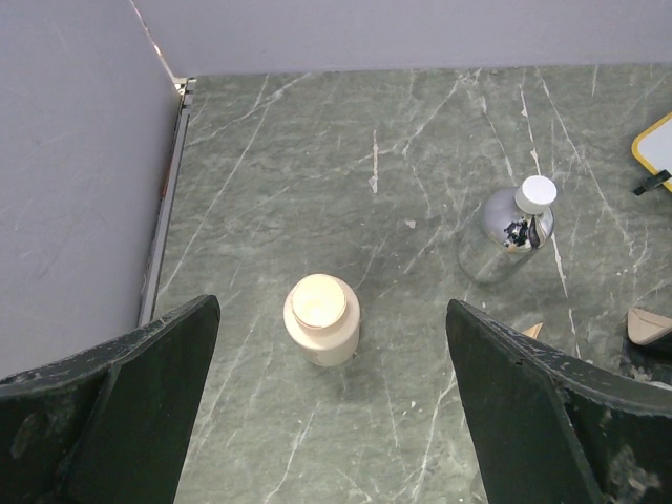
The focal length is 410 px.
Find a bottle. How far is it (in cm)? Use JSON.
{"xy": [511, 226], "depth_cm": 39.4}
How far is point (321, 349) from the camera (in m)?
0.36
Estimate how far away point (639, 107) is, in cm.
59.3
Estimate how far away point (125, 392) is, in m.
0.09
